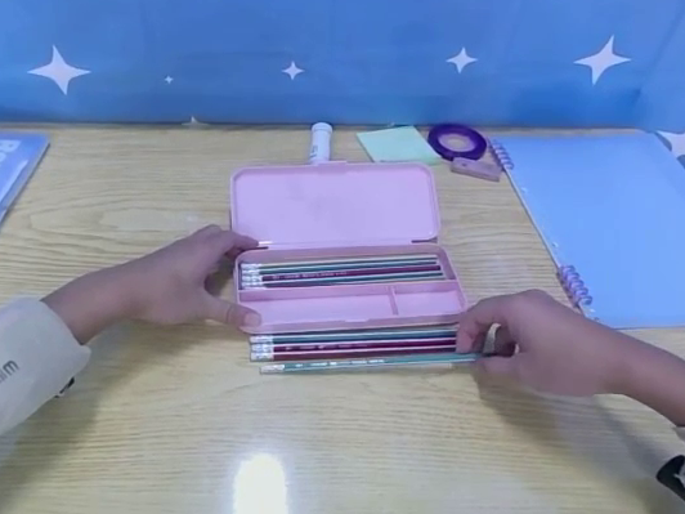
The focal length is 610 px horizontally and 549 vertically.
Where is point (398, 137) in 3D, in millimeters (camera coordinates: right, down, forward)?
(68, -160, 725)

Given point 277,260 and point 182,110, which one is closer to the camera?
point 277,260

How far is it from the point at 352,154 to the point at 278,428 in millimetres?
358

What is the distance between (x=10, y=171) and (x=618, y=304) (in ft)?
2.036

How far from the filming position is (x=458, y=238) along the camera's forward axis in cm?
62.6

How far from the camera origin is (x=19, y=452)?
0.441m

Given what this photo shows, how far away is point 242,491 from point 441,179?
1.327 feet

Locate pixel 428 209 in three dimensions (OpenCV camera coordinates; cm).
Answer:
(8.3, -5.2, 60.3)

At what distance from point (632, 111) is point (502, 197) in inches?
9.25

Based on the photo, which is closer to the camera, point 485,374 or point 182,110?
point 485,374

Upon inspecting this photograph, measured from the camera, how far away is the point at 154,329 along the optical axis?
52.6cm

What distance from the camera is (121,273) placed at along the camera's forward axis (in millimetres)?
442

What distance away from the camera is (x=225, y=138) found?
2.336 feet

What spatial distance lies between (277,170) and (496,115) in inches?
12.42

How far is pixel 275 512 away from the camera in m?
0.433

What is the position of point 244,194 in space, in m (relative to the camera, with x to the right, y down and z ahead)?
(-0.094, -0.066, 0.574)

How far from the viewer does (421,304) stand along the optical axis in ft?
1.795

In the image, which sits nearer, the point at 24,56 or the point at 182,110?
the point at 24,56

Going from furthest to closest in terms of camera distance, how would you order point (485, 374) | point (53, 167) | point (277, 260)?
point (53, 167), point (277, 260), point (485, 374)

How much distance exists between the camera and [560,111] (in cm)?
74.5

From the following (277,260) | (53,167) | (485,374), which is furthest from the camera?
(53,167)

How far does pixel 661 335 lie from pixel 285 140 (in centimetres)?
44.0

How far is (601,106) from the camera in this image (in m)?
0.745
